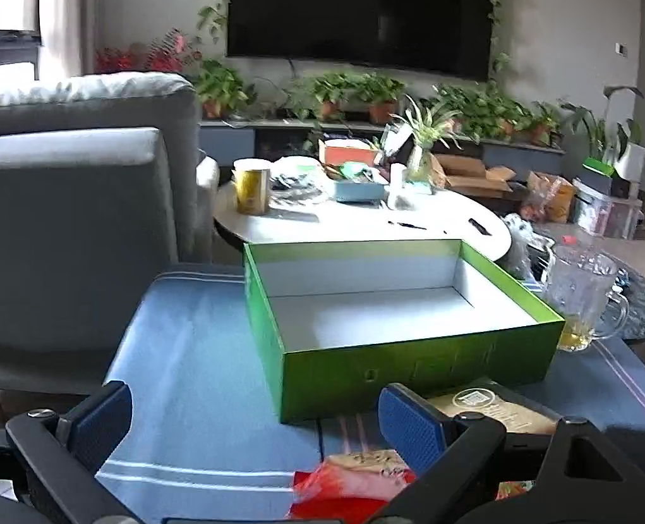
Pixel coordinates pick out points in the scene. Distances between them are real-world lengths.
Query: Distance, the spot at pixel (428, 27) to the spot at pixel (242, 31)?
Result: Approx. 1.08 m.
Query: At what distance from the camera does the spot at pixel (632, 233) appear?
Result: Approx. 2.64 m.
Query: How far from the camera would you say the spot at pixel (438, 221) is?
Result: Approx. 1.15 m.
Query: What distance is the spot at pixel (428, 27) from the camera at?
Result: Approx. 2.51 m.
